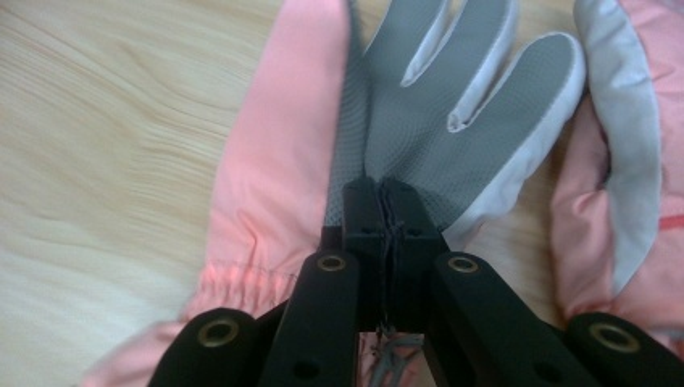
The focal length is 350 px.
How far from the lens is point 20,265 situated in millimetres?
161

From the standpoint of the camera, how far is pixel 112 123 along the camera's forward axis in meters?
0.18

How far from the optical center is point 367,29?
182mm

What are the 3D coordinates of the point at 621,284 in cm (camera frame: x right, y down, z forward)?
(8.3, 2.7, 10.3)

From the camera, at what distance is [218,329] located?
0.06 meters

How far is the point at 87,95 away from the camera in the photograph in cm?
18.6

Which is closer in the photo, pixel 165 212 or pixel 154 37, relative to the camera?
pixel 165 212

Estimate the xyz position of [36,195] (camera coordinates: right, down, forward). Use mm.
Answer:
(-150, 1, 171)

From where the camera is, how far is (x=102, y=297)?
153mm

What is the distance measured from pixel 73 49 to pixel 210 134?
0.345 ft

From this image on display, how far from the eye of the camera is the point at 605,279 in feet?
0.35

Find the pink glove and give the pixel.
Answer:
(273,160)

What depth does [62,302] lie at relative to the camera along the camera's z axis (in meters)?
0.15

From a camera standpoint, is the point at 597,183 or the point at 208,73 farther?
the point at 208,73

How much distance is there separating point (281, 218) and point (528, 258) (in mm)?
101

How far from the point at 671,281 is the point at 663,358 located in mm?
65

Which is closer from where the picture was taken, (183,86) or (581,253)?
(581,253)

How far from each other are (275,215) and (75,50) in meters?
0.17
